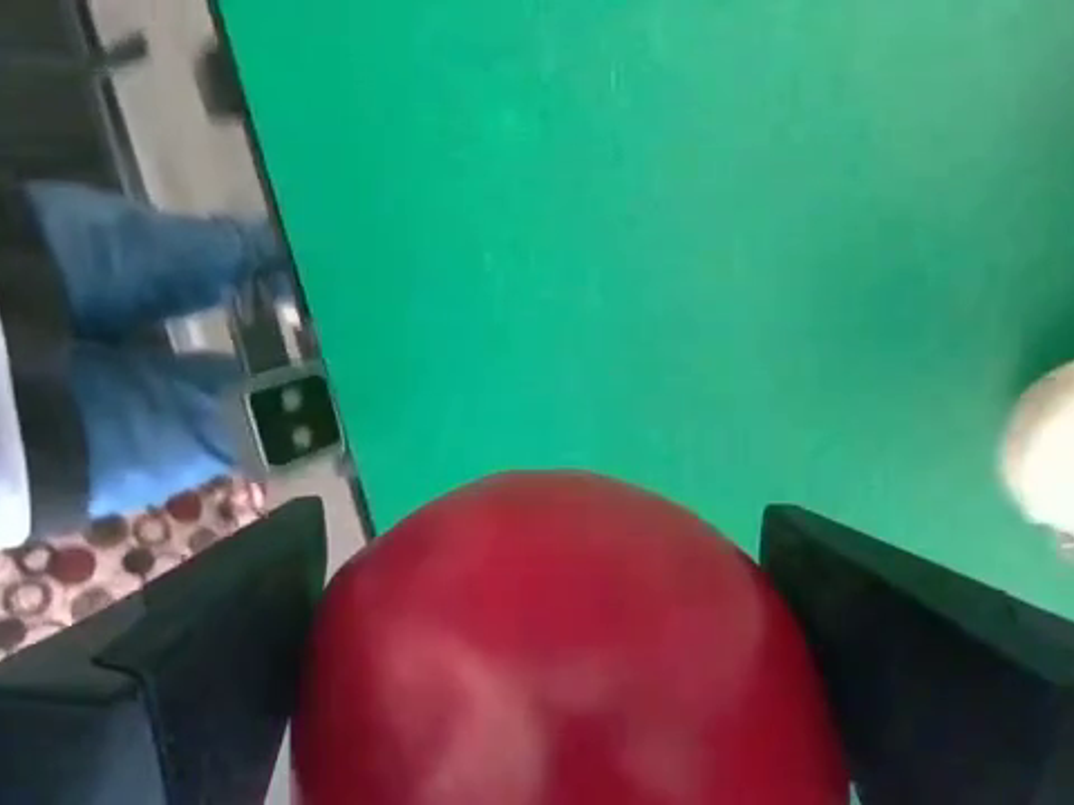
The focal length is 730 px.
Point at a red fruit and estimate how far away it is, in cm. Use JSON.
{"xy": [560, 663], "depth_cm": 6.8}
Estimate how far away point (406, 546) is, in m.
0.081
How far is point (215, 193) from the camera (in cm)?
177.4
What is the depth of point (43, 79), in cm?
179.4
